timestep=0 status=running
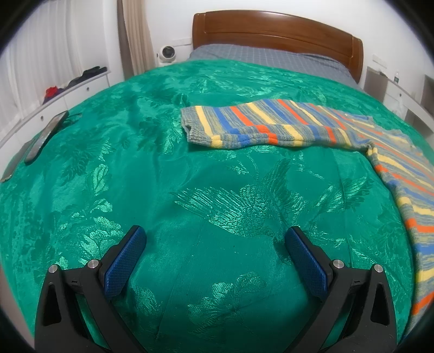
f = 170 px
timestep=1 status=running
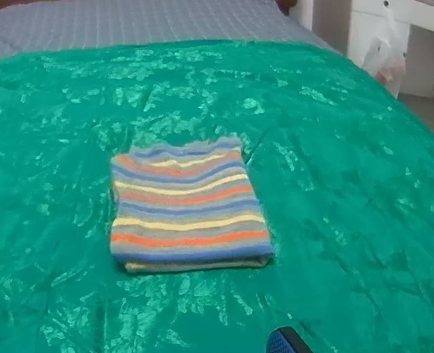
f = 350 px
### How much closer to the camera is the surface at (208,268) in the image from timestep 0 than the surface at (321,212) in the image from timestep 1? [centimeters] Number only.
39.2

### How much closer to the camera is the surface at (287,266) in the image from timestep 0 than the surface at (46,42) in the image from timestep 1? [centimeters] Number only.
113.4

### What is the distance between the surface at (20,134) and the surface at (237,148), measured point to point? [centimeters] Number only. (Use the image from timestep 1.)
42.7

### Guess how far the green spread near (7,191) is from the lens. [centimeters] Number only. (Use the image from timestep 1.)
47.5

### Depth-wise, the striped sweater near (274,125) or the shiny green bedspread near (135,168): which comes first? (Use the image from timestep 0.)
shiny green bedspread

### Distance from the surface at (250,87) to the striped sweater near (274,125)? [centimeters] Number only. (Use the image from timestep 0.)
20.8

